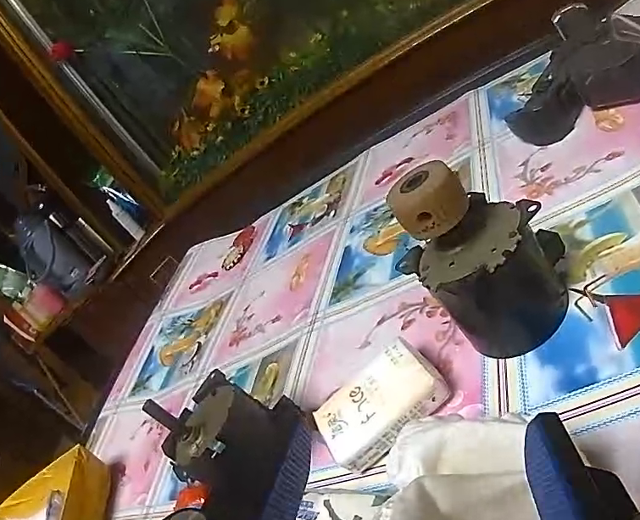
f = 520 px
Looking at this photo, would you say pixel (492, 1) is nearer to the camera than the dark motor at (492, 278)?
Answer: No.
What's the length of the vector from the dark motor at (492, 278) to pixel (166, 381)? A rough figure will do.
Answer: 420 mm.
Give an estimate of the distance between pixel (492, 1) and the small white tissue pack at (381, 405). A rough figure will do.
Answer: 1087 mm.
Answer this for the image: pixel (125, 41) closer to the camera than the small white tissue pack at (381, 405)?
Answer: No.
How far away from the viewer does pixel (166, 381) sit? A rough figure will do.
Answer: 538 mm.
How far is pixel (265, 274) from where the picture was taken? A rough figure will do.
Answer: 557 mm.
